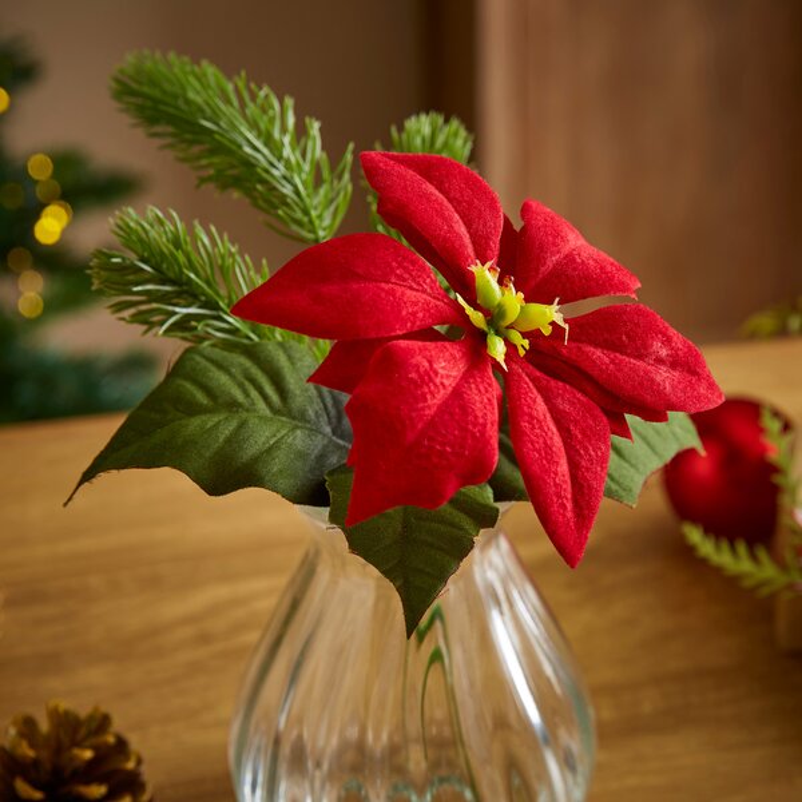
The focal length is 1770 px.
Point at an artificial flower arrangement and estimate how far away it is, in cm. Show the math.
Pixel: (386, 341)
Opposite edges: (119, 213), (654, 469)
Span in pixels = √((654 - 119)² + (469 - 213)²) = 593 px
Actual span ≈ 15.7 cm
Distance from the camera = focal length × actual span / span in pixels = 1770 × 15.7 / 593 = 46.9 cm
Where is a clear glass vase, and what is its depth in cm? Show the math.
Pixel: (412, 690)
Opposite edges: (243, 687), (586, 695)
Span in pixels = √((586 - 243)² + (695 - 687)²) = 343 px
Actual span ≈ 10.7 cm
Distance from the camera = focal length × actual span / span in pixels = 1770 × 10.7 / 343 = 55.2 cm
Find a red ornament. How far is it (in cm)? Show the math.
Pixel: (727, 475)
Opposite edges: (726, 400), (729, 539)
Span in pixels = √((729 - 726)² + (539 - 400)²) = 139 px
Actual span ≈ 6.0 cm
Distance from the camera = focal length × actual span / span in pixels = 1770 × 6.0 / 139 = 76.4 cm
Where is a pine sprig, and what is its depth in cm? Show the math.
Pixel: (238, 139)
Opposite edges: (126, 62), (345, 211)
Span in pixels = √((345 - 126)² + (211 - 62)²) = 265 px
Actual span ≈ 8.1 cm
Distance from the camera = focal length × actual span / span in pixels = 1770 × 8.1 / 265 = 54.1 cm
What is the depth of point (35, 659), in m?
0.683
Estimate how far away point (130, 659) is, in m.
0.686
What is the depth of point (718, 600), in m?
0.730
